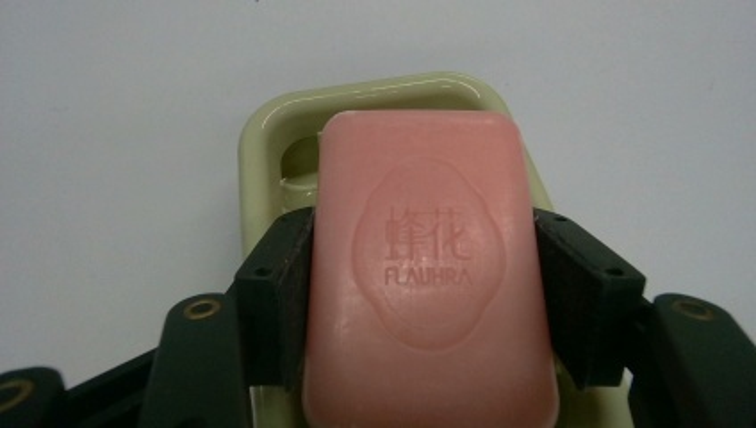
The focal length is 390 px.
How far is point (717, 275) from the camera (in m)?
0.134
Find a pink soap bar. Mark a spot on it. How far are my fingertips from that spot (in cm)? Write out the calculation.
Where the fingertips would meet: pixel (411, 239), depth ≈ 11.4 cm
Pink soap bar: pixel (428, 355), depth ≈ 6.8 cm
Ahead = object depth - fingertip depth = 6.8 - 11.4 = -4.6 cm
Right of the fingertips ≈ -0.1 cm
Down from the fingertips ≈ 1.7 cm
Distance = sqrt(ahead^2 + right^2 + down^2) = sqrt((-4.6)^2 + (-0.1)^2 + 1.7^2) = 4.9 cm
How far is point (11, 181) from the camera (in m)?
0.144
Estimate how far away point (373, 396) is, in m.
0.066
